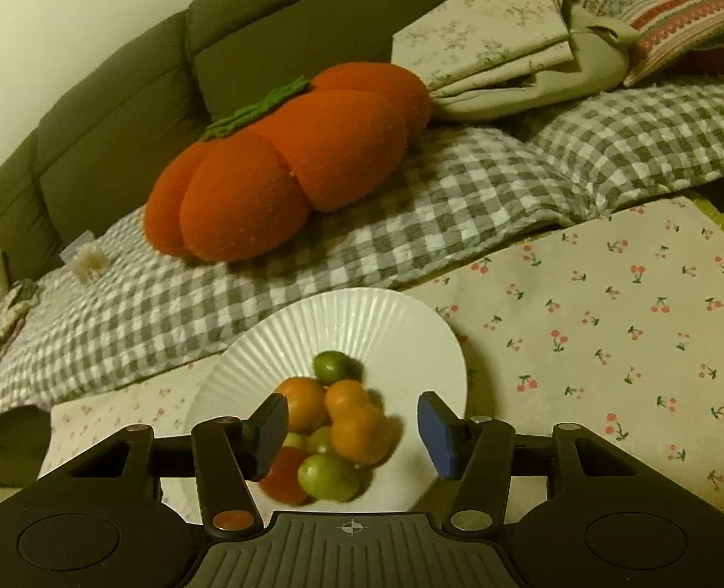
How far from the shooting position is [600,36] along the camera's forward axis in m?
0.35

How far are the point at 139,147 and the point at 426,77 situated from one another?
0.69 metres

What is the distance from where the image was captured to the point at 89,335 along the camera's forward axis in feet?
1.44

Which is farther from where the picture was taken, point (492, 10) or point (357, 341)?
point (492, 10)

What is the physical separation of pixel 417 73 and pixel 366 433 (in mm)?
494

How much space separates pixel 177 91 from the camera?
2.525 ft

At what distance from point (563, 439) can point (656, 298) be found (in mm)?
232

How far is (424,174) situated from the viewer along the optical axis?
39.9 cm

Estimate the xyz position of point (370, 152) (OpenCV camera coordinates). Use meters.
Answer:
(0.008, -0.124, 0.342)

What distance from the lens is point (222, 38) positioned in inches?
28.68

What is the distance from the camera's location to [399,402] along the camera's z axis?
258 millimetres

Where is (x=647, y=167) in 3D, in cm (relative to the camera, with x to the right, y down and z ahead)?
(26.8, -12.1, 29.9)

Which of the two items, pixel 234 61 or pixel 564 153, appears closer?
pixel 564 153

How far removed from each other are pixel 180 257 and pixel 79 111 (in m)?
0.78

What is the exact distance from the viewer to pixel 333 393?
0.853ft

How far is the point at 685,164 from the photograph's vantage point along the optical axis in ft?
0.96

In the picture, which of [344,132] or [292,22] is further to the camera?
[292,22]

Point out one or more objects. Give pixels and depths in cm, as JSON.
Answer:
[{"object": "ribbed white paper plate", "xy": [353, 318], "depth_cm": 31.3}]
